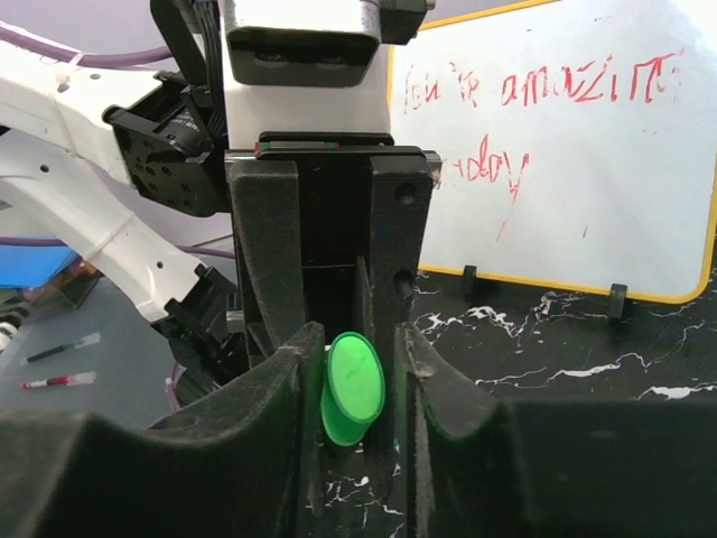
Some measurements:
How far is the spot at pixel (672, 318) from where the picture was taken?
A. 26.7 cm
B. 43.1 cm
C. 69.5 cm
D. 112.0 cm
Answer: B
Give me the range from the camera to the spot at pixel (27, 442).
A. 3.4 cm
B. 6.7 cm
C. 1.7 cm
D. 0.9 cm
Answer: A
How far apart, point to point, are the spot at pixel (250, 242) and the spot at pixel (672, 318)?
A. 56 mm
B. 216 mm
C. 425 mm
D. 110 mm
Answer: C
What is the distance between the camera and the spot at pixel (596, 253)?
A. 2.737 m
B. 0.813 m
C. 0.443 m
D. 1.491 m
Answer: C
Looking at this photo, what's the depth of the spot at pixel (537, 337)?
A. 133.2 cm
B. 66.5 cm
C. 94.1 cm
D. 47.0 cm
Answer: D
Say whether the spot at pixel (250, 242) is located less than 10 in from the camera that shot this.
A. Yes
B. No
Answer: A
